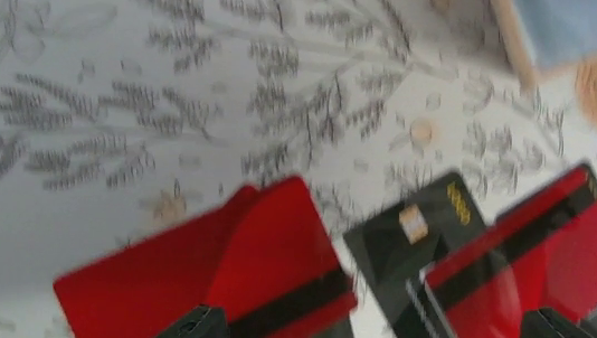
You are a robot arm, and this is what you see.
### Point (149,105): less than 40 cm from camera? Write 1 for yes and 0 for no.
1

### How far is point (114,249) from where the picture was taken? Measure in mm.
approximately 167 mm

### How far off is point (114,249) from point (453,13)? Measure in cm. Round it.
approximately 15 cm

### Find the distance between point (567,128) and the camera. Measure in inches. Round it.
approximately 8 in

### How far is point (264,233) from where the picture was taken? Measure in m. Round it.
approximately 0.17 m

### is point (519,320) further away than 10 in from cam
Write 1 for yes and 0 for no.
0

